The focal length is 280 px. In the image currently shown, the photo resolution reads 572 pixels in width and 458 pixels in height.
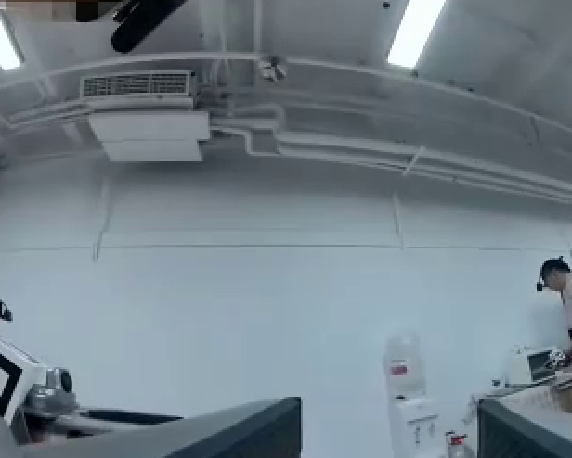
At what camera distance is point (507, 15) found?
1744 mm

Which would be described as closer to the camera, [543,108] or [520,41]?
[520,41]

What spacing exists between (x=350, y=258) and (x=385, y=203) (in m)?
0.713

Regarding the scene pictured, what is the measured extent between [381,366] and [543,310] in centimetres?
190.4

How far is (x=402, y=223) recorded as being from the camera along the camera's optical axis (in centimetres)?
249.3

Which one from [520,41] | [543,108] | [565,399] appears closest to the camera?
[565,399]

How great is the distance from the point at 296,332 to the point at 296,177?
4.725 feet

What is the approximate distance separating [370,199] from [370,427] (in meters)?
2.000

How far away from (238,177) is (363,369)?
2009mm

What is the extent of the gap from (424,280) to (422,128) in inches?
69.96

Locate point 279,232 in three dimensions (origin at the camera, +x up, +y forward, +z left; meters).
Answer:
(-0.031, 2.463, 0.057)

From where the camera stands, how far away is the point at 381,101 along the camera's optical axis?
2390 mm

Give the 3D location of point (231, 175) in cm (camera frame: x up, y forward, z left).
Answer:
(49.8, 276.0, 51.6)

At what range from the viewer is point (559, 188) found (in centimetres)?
225.2

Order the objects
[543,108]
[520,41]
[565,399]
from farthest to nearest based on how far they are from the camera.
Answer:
[543,108] → [520,41] → [565,399]

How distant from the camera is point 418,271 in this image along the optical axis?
2.251 meters

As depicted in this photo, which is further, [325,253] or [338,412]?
[325,253]

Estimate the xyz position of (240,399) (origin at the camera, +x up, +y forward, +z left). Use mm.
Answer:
(-1179, 1858, 387)

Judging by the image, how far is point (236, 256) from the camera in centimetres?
237.4

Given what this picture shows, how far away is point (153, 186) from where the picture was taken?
8.946ft

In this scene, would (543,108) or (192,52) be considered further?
(543,108)

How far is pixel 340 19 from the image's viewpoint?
2.122 m

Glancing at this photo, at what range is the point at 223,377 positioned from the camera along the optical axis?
1.935m
